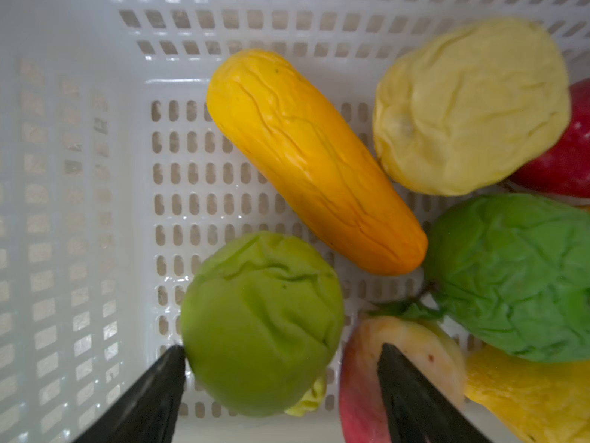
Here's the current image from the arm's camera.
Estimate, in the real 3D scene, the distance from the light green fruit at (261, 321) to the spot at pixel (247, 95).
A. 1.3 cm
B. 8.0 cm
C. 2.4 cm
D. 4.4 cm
B
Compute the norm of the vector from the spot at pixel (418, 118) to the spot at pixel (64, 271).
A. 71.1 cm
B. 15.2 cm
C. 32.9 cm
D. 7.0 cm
B
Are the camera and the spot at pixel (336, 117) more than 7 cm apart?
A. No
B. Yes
B
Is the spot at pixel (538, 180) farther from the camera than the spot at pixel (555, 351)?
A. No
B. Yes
B
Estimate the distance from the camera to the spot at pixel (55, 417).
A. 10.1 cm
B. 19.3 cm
A
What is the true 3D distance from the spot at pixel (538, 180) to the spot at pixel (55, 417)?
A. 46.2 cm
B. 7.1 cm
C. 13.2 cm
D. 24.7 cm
D
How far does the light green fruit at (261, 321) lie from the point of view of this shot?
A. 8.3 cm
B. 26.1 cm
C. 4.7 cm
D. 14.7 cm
A
